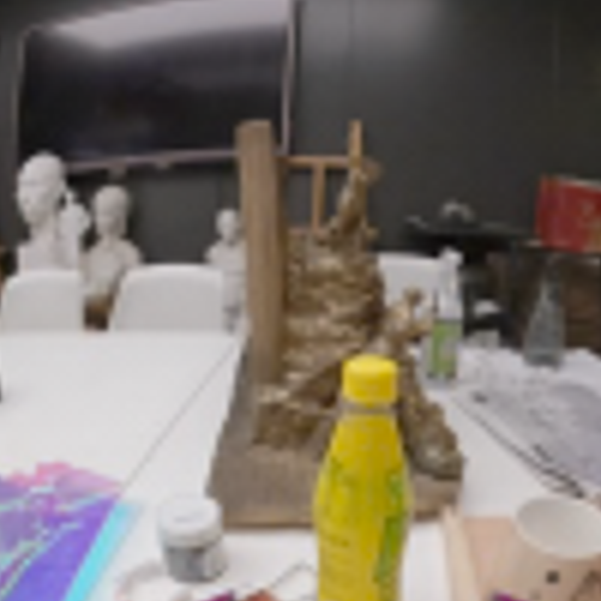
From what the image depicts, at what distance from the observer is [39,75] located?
2385 mm

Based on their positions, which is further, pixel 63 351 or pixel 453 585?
pixel 63 351

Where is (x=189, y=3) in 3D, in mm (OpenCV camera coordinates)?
(-593, -1521, 2275)

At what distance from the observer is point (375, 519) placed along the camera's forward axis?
0.286m

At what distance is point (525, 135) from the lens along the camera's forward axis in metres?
2.358

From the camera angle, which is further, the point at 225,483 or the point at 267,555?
the point at 225,483

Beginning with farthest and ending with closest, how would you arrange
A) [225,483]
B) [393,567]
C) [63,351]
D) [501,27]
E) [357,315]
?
[501,27], [63,351], [357,315], [225,483], [393,567]

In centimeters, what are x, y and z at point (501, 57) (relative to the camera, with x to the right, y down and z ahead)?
(93.6, -127.0, 229.3)

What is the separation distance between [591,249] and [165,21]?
7.428 feet

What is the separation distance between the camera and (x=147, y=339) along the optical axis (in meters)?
1.153

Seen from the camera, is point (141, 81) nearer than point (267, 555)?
No

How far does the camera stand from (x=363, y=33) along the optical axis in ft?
7.657

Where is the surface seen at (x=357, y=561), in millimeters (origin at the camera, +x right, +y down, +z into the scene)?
(33, 158, 291)

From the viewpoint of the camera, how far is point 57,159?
2.272m

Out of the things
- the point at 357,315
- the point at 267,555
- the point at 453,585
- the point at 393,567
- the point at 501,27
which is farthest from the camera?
the point at 501,27

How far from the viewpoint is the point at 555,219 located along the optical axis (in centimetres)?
201.6

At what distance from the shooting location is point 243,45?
2.303 meters

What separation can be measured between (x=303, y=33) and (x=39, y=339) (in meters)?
1.927

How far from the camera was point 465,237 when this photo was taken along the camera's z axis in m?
2.436

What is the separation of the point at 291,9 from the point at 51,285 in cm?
164.0

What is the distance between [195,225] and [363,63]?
1.138m

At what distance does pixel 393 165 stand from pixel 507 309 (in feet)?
3.019

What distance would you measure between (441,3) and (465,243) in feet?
4.155
